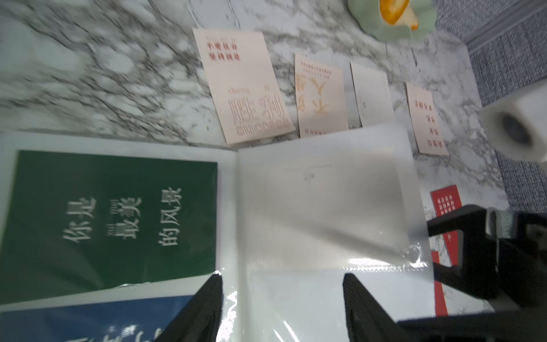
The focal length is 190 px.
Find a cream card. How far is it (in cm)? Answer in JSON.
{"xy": [248, 97], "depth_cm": 23.9}
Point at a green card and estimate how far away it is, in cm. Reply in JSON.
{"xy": [112, 221], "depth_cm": 15.3}
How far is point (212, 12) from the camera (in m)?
0.24
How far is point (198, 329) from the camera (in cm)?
6.8
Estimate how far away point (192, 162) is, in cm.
18.5
